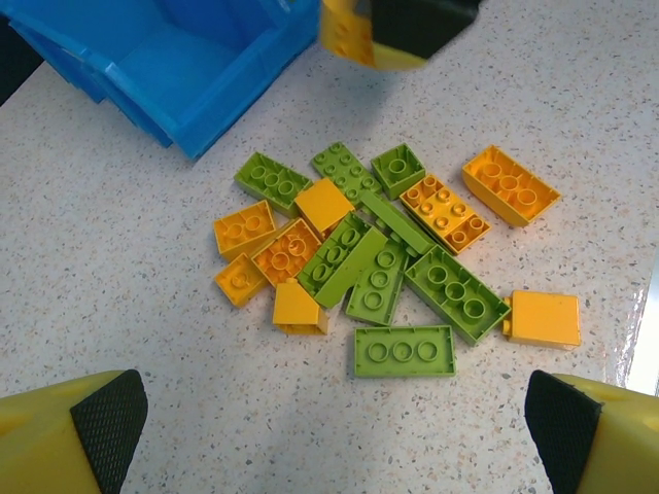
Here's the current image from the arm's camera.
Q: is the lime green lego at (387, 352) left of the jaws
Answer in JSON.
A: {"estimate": false}
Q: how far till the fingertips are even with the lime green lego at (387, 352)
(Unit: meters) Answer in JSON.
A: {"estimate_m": 0.135}
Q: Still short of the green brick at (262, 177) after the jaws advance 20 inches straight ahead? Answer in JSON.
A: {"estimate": false}
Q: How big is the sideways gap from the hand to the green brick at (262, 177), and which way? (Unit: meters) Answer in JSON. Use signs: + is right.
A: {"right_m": -0.062}
